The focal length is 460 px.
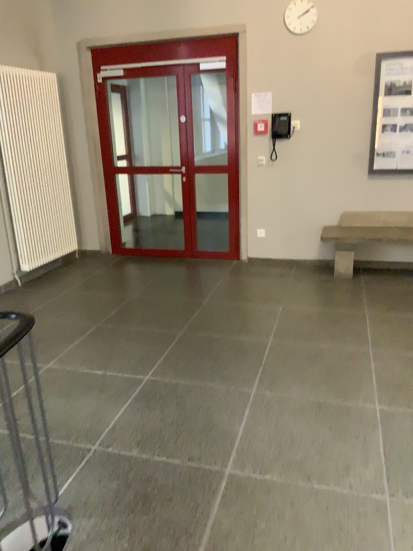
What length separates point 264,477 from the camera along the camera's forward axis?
2.05m

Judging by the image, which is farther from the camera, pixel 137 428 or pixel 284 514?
pixel 137 428

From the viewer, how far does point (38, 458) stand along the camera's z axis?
196cm

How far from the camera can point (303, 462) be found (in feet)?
7.00

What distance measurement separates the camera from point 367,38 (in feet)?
14.2

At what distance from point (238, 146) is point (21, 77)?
7.49 ft

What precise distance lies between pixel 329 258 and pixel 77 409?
3287mm

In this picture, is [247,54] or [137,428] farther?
[247,54]

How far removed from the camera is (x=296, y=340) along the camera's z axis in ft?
11.0

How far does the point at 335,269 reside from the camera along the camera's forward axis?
4.57 metres

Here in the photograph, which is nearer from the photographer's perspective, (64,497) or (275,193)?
(64,497)

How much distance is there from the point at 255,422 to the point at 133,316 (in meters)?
1.76

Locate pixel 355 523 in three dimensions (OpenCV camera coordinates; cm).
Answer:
(59, 100, 181)

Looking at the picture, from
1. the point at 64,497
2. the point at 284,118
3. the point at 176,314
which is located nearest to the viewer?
the point at 64,497

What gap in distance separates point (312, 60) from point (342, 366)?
3.10m

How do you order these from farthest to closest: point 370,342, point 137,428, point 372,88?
point 372,88 > point 370,342 > point 137,428

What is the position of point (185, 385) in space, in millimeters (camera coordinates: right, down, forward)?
(-127, 712, 2824)

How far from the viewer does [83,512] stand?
1.91 m

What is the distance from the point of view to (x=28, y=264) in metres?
4.82

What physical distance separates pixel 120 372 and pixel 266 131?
9.82ft

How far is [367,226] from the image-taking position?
4715 mm

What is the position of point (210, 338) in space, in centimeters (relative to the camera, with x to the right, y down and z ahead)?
(4, 52, 346)

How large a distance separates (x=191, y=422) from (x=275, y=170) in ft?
10.5
